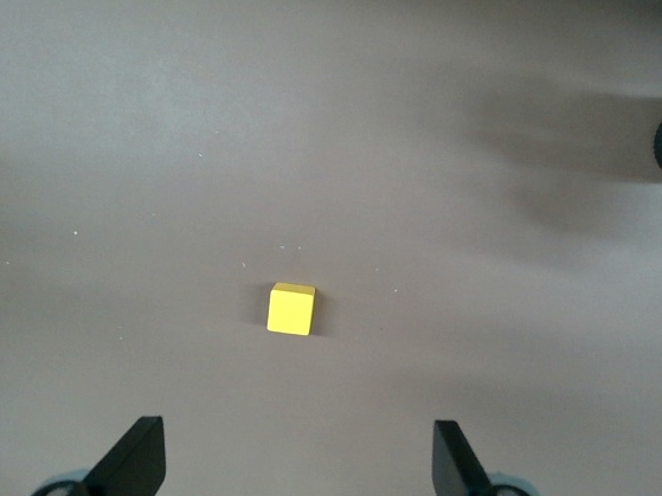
How far from the camera would you say point (46, 11) is, in meters?
=> The distance from the camera to point (46, 11) is 0.547 m.
Work out how far point (140, 362) is from the camera's viewpoint. (in meters)
=> The depth of point (140, 362) is 0.598 m.
Camera-to-block at (291, 309) range, in meters?
=> Looking through the camera, the block at (291, 309) is about 0.534 m away.
Point (46, 11) and the block at (291, 309): distance, in meters?
=> Between point (46, 11) and the block at (291, 309), the distance is 0.455 m.
Is it more than 0.35 m from the camera to point (319, 237)? Write 1 for yes and 0 for no.
=> 1
dist point (542, 491) to point (590, 483), in meters?
=> The distance of point (542, 491) from point (590, 483) is about 0.062 m.
How far from the camera would you say point (542, 491) is, in meters?
=> The scene depth at point (542, 491) is 0.592 m.
